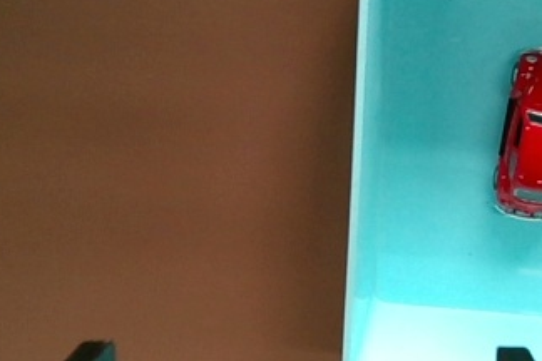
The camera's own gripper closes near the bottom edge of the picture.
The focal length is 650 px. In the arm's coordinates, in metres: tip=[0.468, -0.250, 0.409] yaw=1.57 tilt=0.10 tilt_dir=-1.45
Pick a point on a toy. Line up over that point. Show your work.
Toy: pixel (539, 132)
Going straight down, the gripper lands at: (362, 199)
Error right in the picture ≈ 0.095 m
Error up in the picture ≈ 0.028 m
Picture right, in the arm's axes = (cos(yaw), sin(yaw)) = (cos(1.57), sin(1.57)) = (0.001, 1.000)
Picture up, in the arm's axes = (-sin(yaw), cos(yaw)) = (-1.000, 0.001)
Move = error right × picture right + error up × picture up = 0.095 × (0.001, 1.000) + 0.028 × (-1.000, 0.001) = (-0.028, 0.095) m
Goal = tip + move = (0.468, -0.250) + (-0.028, 0.095) = (0.440, -0.155) m
Length of the move = √((-0.028)² + 0.095²) = 0.099 m
Lined up to begin with (within 0.02 m)? 0.099 ≥ 0.02, so no
